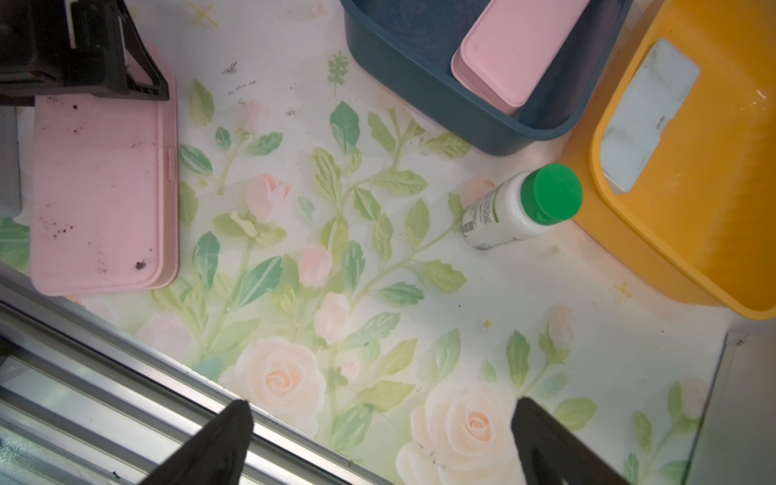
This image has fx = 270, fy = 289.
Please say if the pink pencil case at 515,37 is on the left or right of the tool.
Right!
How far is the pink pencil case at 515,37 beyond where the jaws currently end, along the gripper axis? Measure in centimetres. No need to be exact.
Looks like 29 cm.
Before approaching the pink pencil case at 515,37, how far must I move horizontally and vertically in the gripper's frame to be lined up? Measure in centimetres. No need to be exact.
Go 14 cm to the right and 15 cm up.
